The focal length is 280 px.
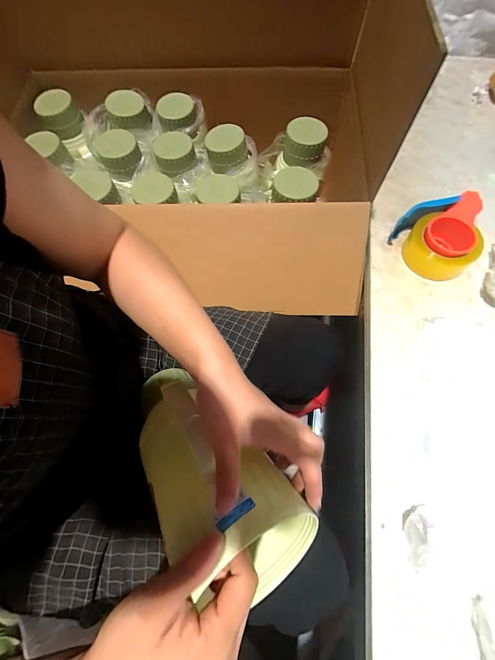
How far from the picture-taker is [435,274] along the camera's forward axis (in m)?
0.49

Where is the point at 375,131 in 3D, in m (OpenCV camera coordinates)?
(0.182, -0.282, 0.398)

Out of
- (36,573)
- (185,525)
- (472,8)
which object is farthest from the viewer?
(472,8)

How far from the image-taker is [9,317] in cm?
20.5

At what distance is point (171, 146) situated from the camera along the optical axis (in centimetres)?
66.9

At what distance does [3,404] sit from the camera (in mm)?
186

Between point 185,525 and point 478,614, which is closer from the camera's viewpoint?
point 185,525

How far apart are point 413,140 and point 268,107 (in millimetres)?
415

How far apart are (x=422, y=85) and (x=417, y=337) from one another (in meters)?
0.33

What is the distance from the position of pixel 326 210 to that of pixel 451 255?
220 mm

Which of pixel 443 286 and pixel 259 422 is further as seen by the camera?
pixel 443 286

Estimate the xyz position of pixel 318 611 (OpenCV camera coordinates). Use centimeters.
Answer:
(8.4, 33.2, 33.0)

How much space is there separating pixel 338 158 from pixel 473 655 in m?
0.84

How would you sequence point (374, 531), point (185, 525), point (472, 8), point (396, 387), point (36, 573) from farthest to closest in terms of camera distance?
point (472, 8) > point (396, 387) > point (374, 531) > point (36, 573) > point (185, 525)

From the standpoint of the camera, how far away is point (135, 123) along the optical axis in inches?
26.80

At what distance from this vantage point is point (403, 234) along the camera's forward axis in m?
0.54

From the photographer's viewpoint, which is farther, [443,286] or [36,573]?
[443,286]

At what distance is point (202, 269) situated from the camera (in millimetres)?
622

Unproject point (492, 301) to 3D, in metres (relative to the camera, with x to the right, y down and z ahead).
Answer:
(0.416, -0.049, 0.475)

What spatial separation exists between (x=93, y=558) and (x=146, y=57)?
1236mm

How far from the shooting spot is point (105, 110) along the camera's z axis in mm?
714

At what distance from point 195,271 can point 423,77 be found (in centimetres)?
46.7

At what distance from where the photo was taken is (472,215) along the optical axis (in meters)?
0.50
